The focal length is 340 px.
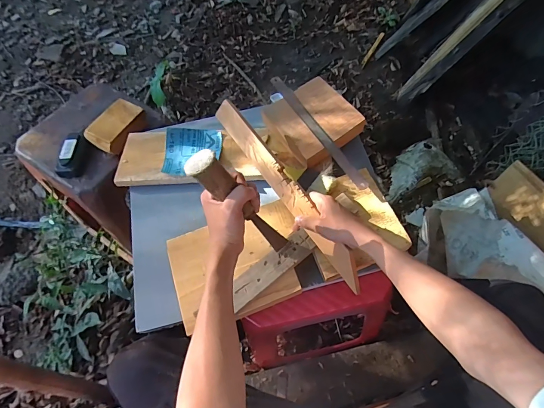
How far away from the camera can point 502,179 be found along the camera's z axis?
944 mm

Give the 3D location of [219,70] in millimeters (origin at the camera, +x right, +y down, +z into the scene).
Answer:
(-216, -561, 1442)

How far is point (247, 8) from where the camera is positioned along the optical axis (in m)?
1.605

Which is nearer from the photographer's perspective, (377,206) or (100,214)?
(377,206)

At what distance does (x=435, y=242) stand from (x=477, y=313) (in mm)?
733

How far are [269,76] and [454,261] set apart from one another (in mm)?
1026

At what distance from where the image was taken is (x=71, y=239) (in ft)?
3.831

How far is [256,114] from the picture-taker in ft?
2.364

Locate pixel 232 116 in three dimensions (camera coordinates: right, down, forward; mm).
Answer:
(-68, -153, 597)

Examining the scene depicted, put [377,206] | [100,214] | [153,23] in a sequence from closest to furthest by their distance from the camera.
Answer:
[377,206]
[100,214]
[153,23]

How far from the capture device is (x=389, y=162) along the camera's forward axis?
117.4 cm

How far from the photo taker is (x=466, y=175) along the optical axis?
1110 mm

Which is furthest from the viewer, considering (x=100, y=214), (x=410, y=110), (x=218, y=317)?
(x=410, y=110)

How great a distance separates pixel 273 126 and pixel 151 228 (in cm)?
30.1

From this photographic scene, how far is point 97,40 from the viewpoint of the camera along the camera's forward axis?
62.71 inches

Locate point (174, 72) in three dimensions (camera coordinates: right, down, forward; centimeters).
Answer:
(-39.9, -54.4, 143.3)

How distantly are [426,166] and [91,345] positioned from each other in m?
1.127

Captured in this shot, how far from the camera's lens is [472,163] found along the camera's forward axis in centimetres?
115.2

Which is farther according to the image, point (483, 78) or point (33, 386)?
point (483, 78)

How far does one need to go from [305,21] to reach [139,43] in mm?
762

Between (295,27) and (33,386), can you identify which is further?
(295,27)

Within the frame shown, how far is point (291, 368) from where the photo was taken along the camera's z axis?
2.540ft

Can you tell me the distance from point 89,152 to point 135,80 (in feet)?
2.853
